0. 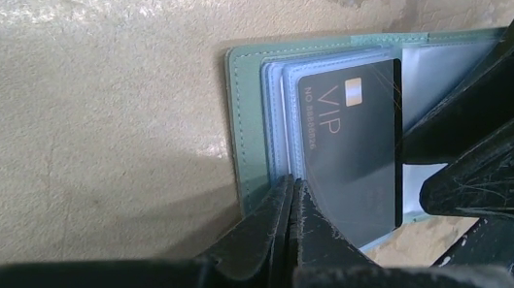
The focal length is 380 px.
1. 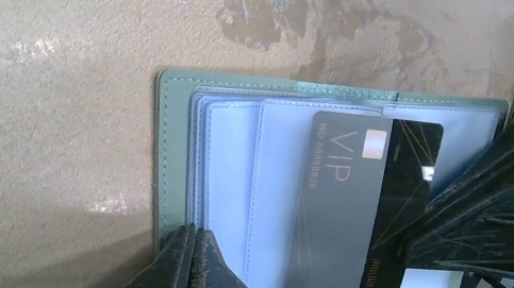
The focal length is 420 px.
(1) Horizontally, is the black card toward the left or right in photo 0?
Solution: right
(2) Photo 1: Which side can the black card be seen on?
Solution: right
